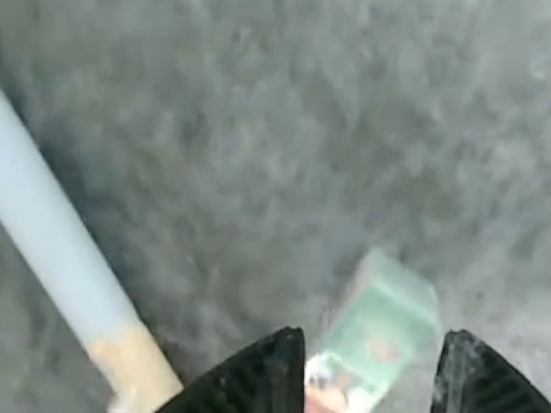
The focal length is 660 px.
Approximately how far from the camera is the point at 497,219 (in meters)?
0.13

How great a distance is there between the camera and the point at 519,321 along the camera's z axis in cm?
13.5

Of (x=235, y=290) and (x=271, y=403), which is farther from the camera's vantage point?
(x=235, y=290)

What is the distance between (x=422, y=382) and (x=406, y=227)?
3.7 centimetres

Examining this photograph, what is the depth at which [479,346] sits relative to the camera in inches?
4.62

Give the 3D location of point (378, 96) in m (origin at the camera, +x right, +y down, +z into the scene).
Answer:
(0.019, -0.021, 0.124)

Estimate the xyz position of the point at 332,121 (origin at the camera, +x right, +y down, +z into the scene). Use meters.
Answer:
(0.011, -0.016, 0.127)

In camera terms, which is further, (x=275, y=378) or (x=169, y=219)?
(x=169, y=219)

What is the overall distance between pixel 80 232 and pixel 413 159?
0.214 feet

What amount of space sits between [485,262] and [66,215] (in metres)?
0.08

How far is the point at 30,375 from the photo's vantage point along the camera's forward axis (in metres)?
0.15

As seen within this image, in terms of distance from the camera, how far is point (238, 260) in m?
0.14

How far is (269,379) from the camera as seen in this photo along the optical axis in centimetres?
11.5

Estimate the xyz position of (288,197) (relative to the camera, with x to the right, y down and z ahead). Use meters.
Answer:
(0.003, -0.002, 0.132)

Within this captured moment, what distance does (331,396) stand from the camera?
127 mm

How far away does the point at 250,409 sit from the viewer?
10.7cm

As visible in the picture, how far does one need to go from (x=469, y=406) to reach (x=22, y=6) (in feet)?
0.34

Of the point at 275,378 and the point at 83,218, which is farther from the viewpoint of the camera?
the point at 83,218

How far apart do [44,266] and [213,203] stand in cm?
3.3

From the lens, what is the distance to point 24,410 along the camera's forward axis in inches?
6.09
